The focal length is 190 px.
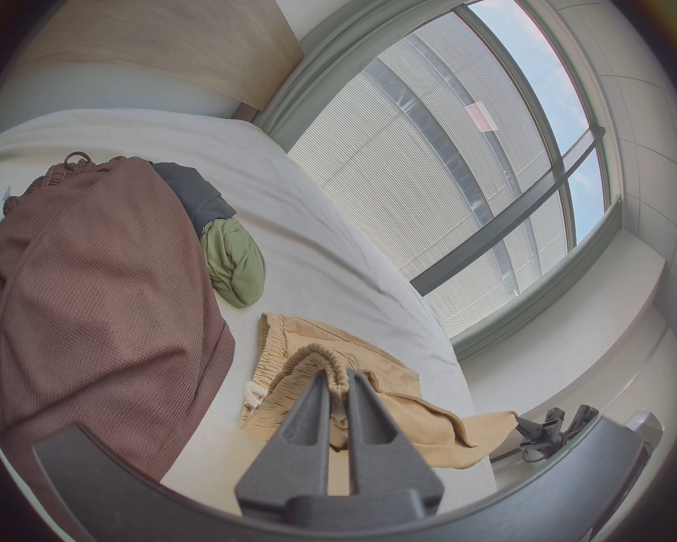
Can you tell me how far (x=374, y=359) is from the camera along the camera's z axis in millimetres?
370

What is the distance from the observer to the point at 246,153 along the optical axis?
20.98 inches

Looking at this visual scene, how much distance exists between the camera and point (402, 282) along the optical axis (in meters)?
1.149

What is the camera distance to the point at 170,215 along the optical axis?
0.164 metres

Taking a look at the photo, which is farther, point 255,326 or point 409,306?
point 409,306

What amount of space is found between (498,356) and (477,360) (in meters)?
0.213

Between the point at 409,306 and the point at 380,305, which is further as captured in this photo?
the point at 409,306

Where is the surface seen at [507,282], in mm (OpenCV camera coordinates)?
(1497, 100, 1349)

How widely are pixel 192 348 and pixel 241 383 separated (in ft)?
0.239

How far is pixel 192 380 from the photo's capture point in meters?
0.128

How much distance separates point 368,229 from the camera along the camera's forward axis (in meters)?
1.276

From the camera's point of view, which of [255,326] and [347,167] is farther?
[347,167]

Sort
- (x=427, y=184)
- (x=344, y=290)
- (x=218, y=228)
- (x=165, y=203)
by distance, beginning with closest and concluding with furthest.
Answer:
(x=165, y=203) → (x=218, y=228) → (x=344, y=290) → (x=427, y=184)

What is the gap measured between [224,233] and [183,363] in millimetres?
167

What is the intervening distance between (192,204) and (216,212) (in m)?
0.038

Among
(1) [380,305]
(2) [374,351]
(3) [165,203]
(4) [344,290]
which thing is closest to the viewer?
(3) [165,203]

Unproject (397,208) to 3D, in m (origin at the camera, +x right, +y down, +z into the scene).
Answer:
(0.389, -0.412, 1.194)

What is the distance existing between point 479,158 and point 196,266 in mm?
1547

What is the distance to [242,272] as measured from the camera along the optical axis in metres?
0.232

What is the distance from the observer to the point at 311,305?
35.1 centimetres

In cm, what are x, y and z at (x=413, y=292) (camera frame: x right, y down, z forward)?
(48.9, 14.0, 119.2)

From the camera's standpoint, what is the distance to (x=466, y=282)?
54.07 inches

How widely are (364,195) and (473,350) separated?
5.843 ft
